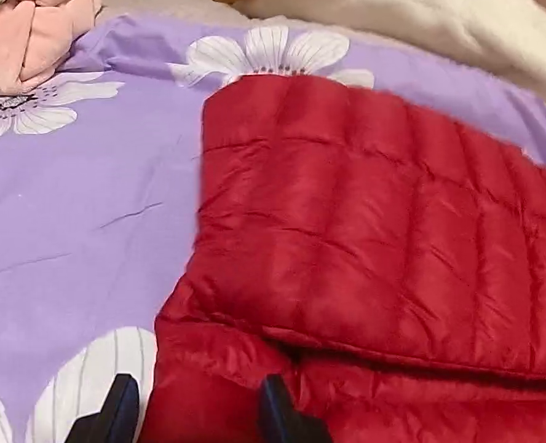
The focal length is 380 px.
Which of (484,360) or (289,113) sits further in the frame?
(289,113)

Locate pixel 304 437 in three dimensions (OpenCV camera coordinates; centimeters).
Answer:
(0.9, 5.1, 8.0)

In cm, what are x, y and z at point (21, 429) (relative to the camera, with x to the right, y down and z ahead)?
(-9.6, 7.8, 10.6)

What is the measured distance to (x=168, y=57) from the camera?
42.6 centimetres

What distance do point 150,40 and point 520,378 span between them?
492 mm

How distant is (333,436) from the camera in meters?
0.11

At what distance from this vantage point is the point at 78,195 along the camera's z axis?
22.3 cm

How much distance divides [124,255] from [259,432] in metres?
0.12

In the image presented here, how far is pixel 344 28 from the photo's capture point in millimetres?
480

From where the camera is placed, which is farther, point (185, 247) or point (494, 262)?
point (185, 247)

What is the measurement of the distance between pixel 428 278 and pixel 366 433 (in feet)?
0.21

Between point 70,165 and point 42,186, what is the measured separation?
0.03m

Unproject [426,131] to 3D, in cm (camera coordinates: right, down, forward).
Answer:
(8.7, -5.3, 19.7)

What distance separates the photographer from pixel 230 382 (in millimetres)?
116

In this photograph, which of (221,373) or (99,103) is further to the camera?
(99,103)

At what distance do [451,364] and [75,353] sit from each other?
15.3 centimetres

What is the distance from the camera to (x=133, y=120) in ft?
1.03

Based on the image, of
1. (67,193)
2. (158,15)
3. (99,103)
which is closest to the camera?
(67,193)

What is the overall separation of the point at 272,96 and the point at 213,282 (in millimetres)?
117

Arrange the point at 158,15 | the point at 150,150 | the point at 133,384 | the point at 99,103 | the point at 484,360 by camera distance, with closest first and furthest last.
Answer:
the point at 133,384, the point at 484,360, the point at 150,150, the point at 99,103, the point at 158,15

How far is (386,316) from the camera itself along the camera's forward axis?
0.13 m

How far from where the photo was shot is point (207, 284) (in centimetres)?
14.1

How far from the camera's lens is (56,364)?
0.13 m
